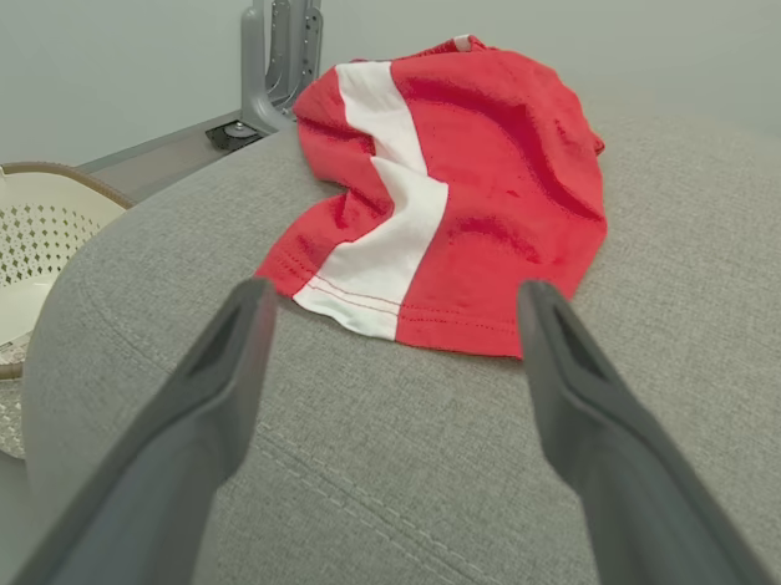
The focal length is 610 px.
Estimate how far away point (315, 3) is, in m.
0.92
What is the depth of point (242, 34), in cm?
89.1
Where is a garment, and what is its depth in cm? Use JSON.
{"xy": [451, 133], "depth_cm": 31.6}
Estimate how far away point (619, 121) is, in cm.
43.1
